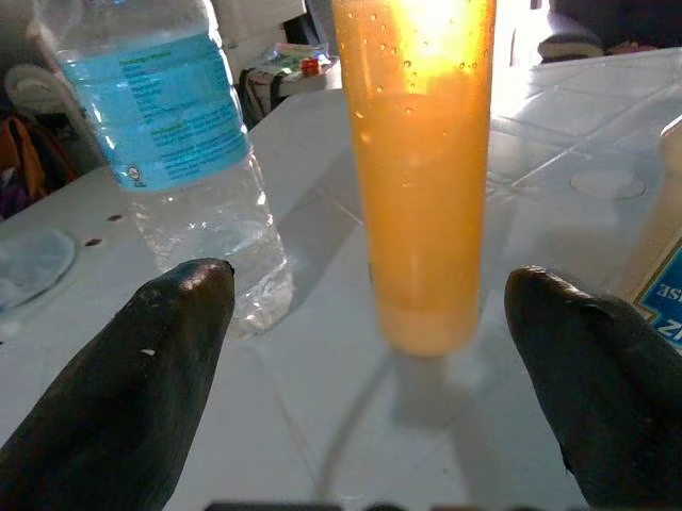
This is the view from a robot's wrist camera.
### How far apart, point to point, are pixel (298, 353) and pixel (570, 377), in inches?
6.5 inches.

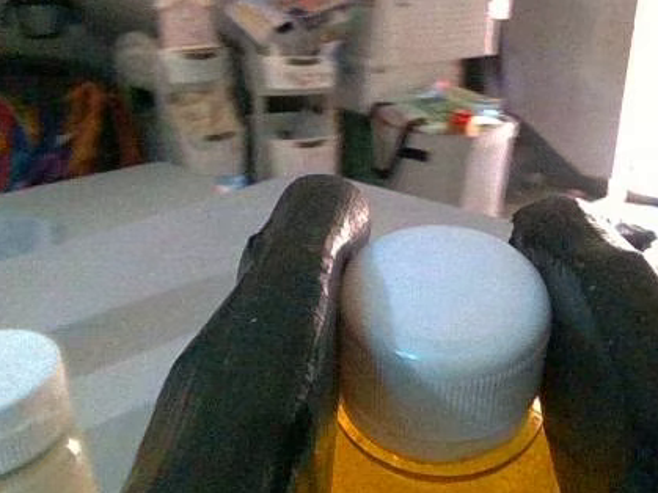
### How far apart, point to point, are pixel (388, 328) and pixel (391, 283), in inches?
0.3 inches.

